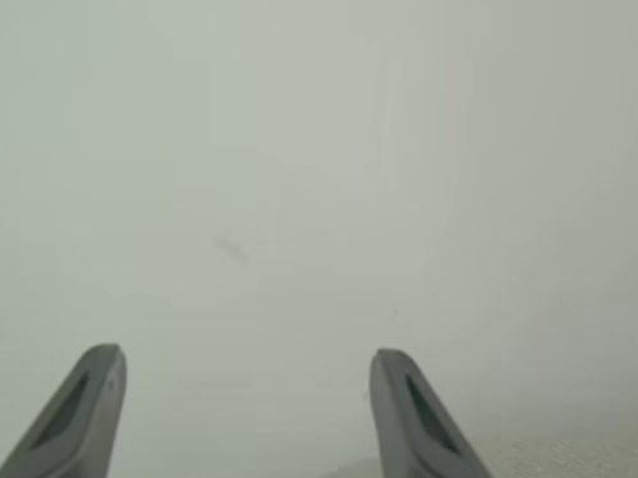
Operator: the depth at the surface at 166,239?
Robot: Roughly 59 cm.
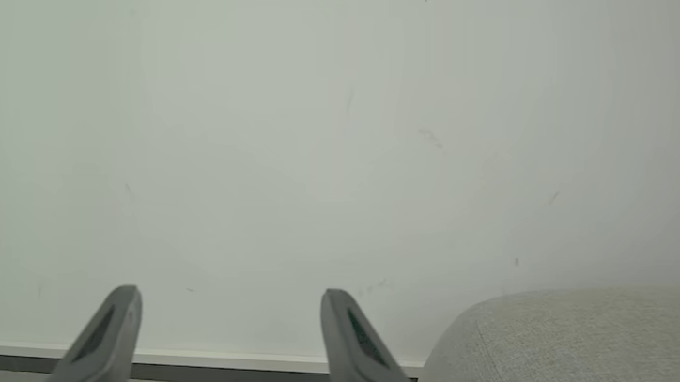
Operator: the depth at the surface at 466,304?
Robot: Roughly 74 cm.
